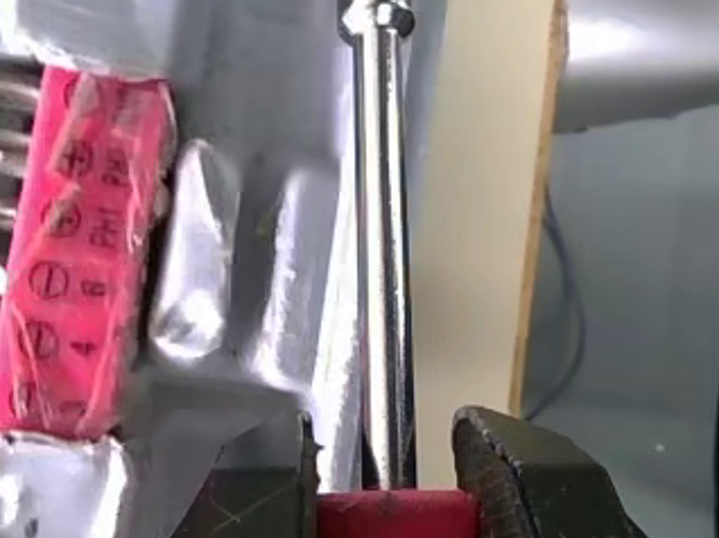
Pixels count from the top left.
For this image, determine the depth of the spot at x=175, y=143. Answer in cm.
Roughly 12.0 centimetres from the viewpoint.
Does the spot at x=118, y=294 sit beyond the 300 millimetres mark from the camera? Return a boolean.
false
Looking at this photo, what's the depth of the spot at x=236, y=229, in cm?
The camera is 12.4 centimetres from the spot at x=236, y=229.
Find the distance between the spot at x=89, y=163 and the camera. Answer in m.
0.113 metres or so.
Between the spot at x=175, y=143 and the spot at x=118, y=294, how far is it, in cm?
Just about 2.2 centimetres.
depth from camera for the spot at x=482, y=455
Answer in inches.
Close to 3.5 inches.
